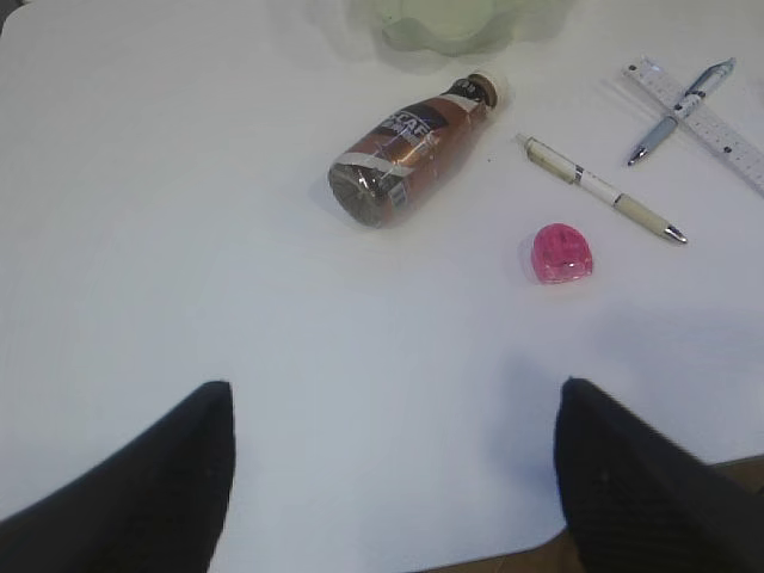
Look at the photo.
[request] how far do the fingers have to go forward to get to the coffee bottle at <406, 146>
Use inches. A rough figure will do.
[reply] Only counting the approach direction, the coffee bottle at <406, 146> is forward of the fingertip plane by 12 in.
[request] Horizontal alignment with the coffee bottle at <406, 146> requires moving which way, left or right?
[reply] Compared with the jaws, the coffee bottle at <406, 146> is off to the right.
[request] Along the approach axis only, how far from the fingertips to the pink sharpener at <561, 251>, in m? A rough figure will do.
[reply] The approach depth from the fingertips to the pink sharpener at <561, 251> is about 0.28 m.
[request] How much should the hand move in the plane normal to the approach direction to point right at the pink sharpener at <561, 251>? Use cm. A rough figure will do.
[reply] The alignment correction needed for the pink sharpener at <561, 251> in the tool frame is 12 cm right and 6 cm down.
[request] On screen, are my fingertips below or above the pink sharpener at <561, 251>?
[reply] In the image, the fingertips are below the pink sharpener at <561, 251>.
